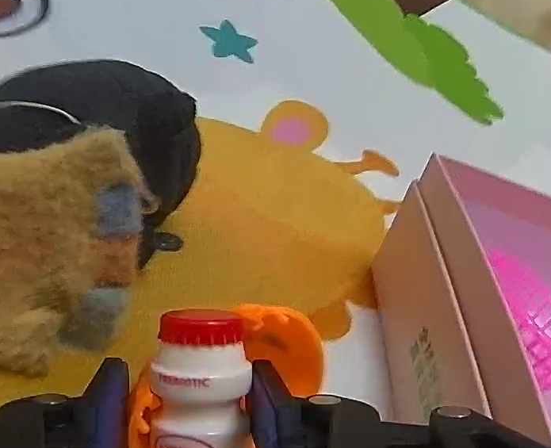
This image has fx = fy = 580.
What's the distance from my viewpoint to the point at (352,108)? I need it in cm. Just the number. 43.7
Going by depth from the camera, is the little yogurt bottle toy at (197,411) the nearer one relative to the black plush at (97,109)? yes
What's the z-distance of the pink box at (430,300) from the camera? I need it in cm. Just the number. 20.8
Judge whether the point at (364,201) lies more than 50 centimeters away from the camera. no
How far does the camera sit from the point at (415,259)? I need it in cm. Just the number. 23.2
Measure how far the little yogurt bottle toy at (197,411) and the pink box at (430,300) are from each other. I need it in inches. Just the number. 4.5
